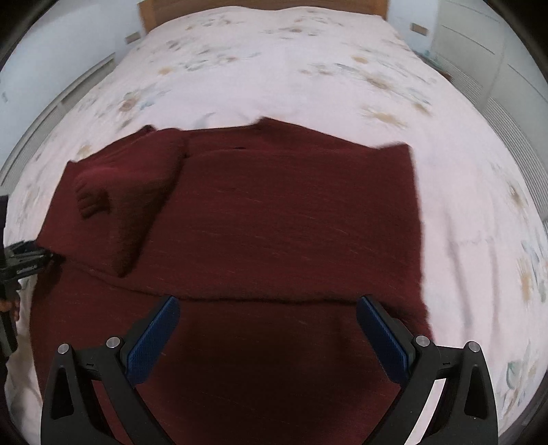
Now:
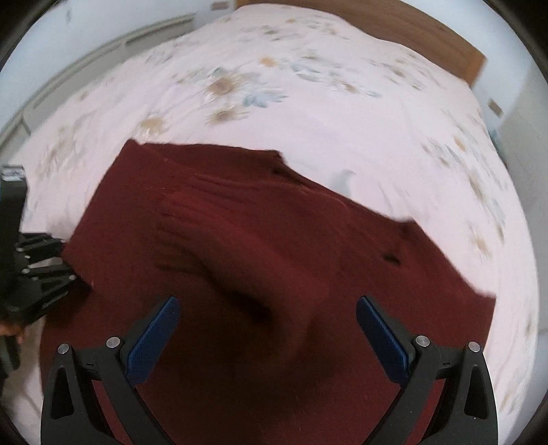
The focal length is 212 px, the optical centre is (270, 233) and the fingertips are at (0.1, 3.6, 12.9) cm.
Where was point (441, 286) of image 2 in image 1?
[310, 151]
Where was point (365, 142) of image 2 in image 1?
[232, 90]
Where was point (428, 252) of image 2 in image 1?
[288, 132]
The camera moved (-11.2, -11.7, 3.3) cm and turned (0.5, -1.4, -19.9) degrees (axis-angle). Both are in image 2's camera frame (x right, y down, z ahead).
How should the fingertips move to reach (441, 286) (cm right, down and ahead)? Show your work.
Same point in image 1: (310, 151)
Lens distortion: too large to triangulate
Depth by eye ≈ 16.6 cm
Right of the camera ≈ 18.4 cm
Down from the camera ≈ 5.7 cm
From the fingertips = (right, down, depth) − fingertips = (18.4, 5.7, 16.6) − (0.1, 3.6, 12.9) = (18.3, 2.1, 3.7) cm
Between the fingers? no
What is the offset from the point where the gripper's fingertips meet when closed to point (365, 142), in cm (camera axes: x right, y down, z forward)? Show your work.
Same point in image 1: (232, 90)
Lens distortion: too large to triangulate
Depth by eye ≈ 27.3 cm
Right of the camera ≈ 14.3 cm
Down from the camera ≈ -13.6 cm
From the fingertips = (right, down, depth) − fingertips = (14.3, -13.6, 27.3) − (0.1, 3.6, 12.9) = (14.2, -17.2, 14.4) cm
Between the fingers? no
